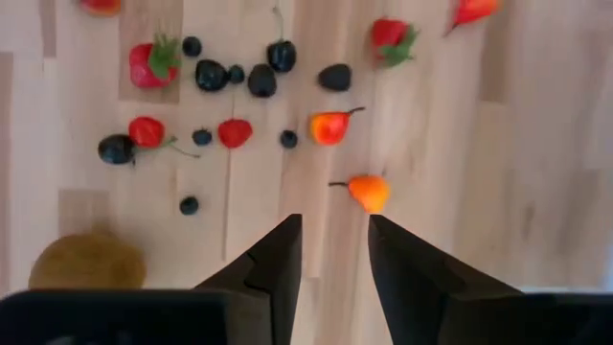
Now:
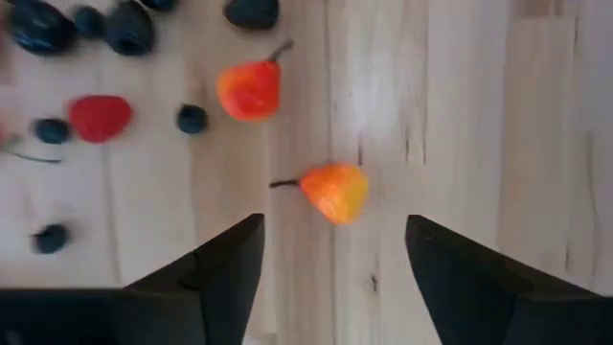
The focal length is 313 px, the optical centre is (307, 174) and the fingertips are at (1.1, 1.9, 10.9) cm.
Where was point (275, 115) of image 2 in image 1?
[339, 143]
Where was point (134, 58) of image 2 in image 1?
[260, 99]
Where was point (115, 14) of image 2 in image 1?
[253, 72]
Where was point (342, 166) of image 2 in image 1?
[375, 177]
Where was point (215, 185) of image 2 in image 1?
[295, 181]
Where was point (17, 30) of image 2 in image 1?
[200, 77]
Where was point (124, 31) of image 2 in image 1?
[264, 85]
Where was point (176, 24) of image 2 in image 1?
[286, 80]
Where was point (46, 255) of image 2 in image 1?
[185, 216]
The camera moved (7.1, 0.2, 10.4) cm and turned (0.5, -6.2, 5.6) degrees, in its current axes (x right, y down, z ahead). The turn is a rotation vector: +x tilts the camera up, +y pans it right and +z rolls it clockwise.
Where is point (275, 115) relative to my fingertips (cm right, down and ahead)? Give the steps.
Match in image 1: (339, 143)
Lens distortion: small
Without the rotation = (339, 143) rotated by (-0.5, 6.2, -5.6) degrees = (371, 141)
Parallax in x = 371 − 275 = 96 px
Pixels from centre = 371 − 307 = 64 px
Depth = (focal length × move right − pixels from centre × move ahead) ÷ parallax = (313 × 7.1 − 64 × 10.4) ÷ 96 = (2222.3 − 665.6) ÷ 96 = 1556.7 ÷ 96 = 16.2 cm
Right of the camera = (x − centre x) × depth ÷ focal length = (275 − 307) × 16.2 ÷ 313 = -1.7 cm
Down from the camera = (y − centre y) × depth ÷ focal length = (115 − 174) × 16.2 ÷ 313 = -3.1 cm
Offset = (right, down, depth) − fingertips = (-1.7, -3.1, 16.2) − (1.1, 1.9, 10.9) = (-2.8, -5.0, 5.3) cm
Between the fingers? no
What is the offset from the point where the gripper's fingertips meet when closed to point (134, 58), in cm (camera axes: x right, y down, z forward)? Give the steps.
Match in image 1: (260, 99)
Lens distortion: small
Without the rotation = (260, 99) rotated by (-0.5, 6.2, -5.6) degrees = (287, 106)
Parallax in x = 287 − 134 = 153 px
Pixels from centre = 287 − 307 = -20 px
Depth = (focal length × move right − pixels from centre × move ahead) ÷ parallax = (313 × 7.1 − (-20) × 10.4) ÷ 153 = (2222.3 − (-208)) ÷ 153 = 2430.3 ÷ 153 = 15.9 cm
Right of the camera = (x − centre x) × depth ÷ focal length = (134 − 307) × 15.9 ÷ 313 = -8.8 cm
Down from the camera = (y − centre y) × depth ÷ focal length = (58 − 174) × 15.9 ÷ 313 = -5.9 cm
Offset = (right, down, depth) − fingertips = (-8.8, -5.9, 15.9) − (1.1, 1.9, 10.9) = (-9.9, -7.8, 5.0) cm
Between the fingers? no
